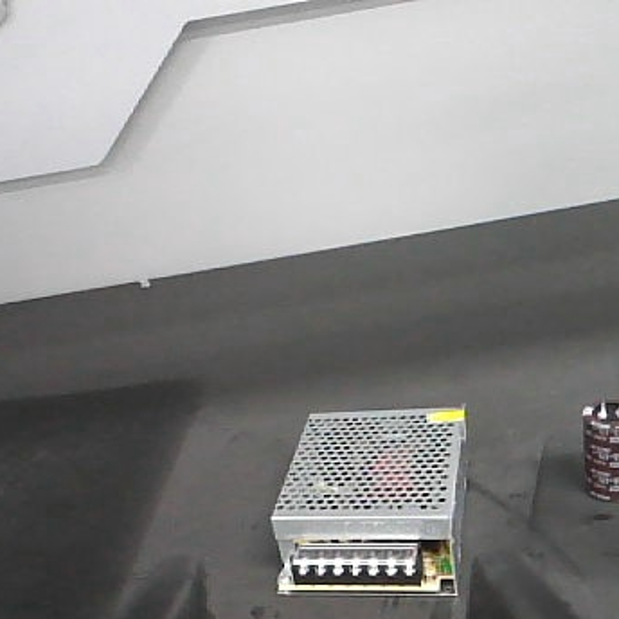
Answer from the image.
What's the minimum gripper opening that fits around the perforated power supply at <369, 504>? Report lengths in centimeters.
9.9 cm, roughly.
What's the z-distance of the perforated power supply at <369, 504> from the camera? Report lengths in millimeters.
It's roughly 469 mm from the lens.
